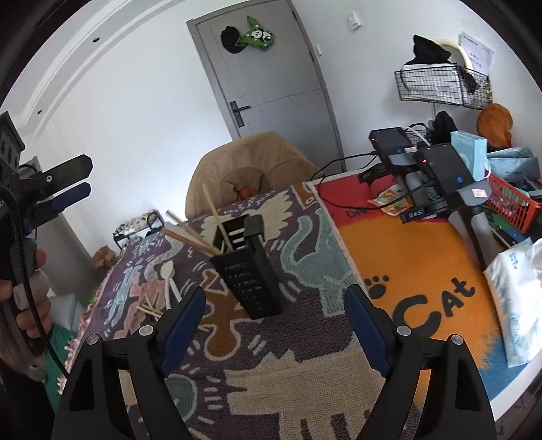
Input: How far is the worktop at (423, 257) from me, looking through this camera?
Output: Roughly 263 millimeters.
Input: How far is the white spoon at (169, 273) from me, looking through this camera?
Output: Roughly 409 millimeters.
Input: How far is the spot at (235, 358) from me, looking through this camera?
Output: Roughly 231 millimeters.
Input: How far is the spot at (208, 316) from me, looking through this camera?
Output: Roughly 307 millimeters.
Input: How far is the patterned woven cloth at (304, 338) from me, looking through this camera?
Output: Roughly 230 millimeters.
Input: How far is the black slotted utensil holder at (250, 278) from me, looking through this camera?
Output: Roughly 233 millimeters.
